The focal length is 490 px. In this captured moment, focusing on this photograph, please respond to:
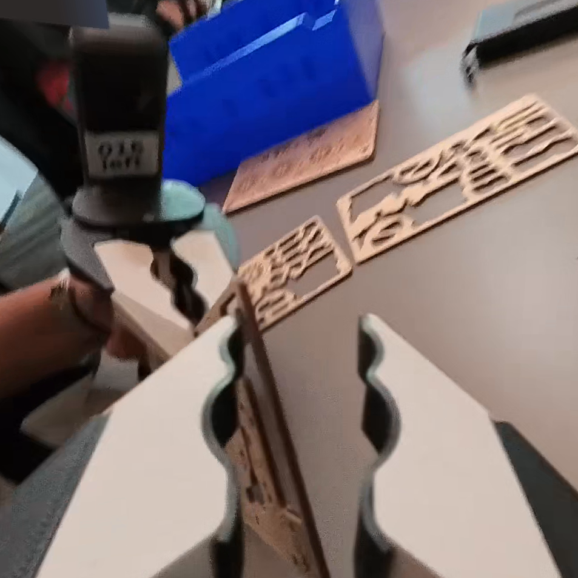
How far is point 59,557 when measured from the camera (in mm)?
64

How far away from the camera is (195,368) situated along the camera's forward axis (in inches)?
4.17

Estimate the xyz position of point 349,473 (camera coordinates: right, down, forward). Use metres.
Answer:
(0.032, 0.100, 0.248)

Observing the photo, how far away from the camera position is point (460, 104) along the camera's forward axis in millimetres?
441

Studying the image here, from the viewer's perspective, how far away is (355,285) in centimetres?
35.2

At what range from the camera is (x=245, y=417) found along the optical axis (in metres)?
0.15

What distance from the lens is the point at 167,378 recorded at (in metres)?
0.10

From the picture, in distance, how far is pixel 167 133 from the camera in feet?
1.85

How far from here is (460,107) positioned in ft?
1.44

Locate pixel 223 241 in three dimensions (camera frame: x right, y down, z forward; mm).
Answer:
(-35, -23, 276)

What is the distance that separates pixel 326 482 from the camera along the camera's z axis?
0.825 ft

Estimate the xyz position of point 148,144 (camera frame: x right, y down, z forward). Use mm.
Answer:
(-79, -78, 295)
